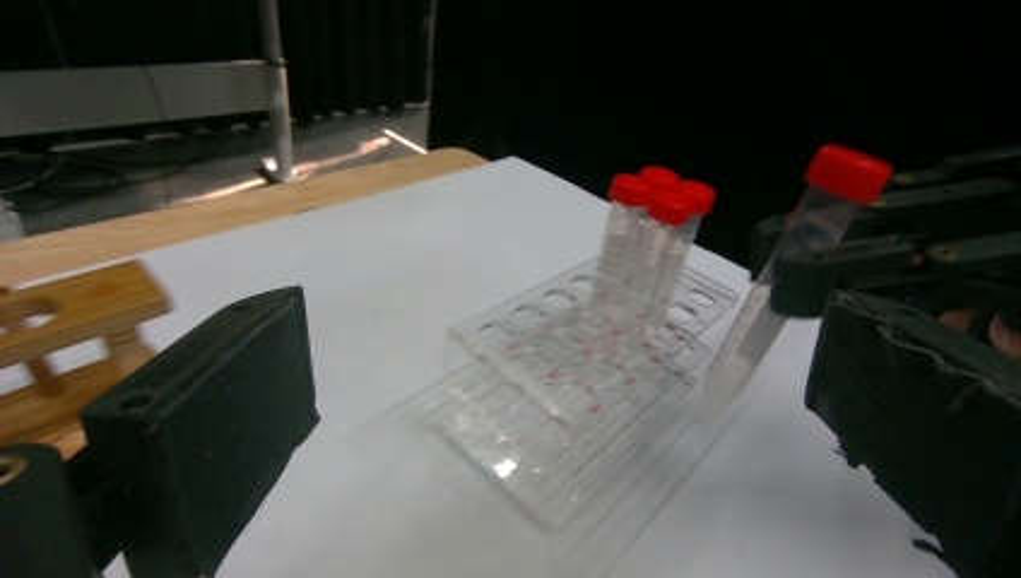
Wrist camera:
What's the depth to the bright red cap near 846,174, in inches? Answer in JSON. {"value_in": 6.0}
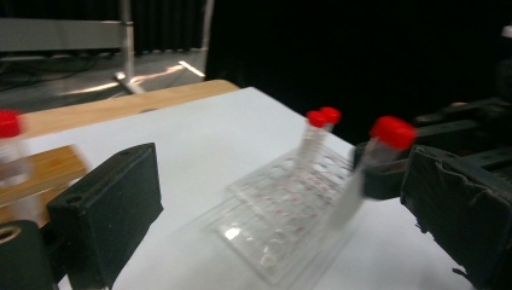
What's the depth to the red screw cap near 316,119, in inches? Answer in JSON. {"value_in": 11.1}
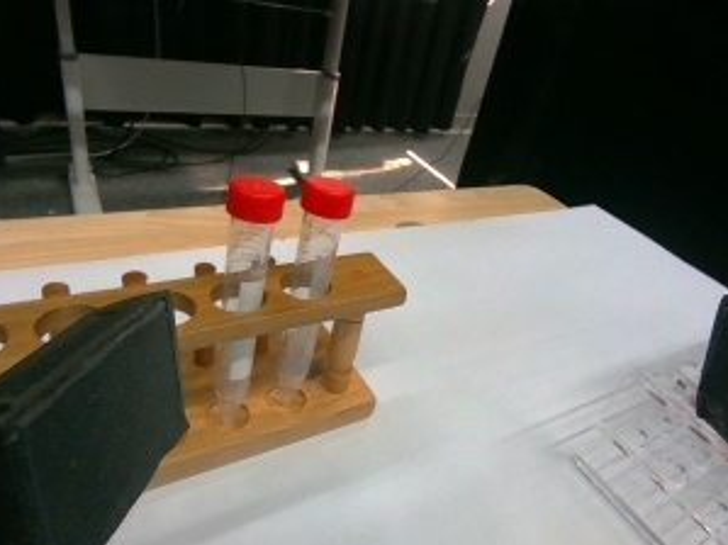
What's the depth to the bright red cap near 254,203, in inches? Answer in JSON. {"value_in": 7.5}
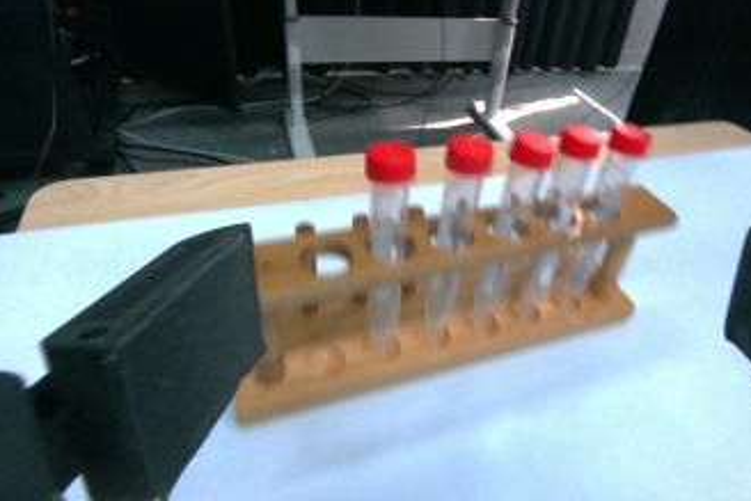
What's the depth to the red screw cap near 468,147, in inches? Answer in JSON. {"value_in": 8.3}
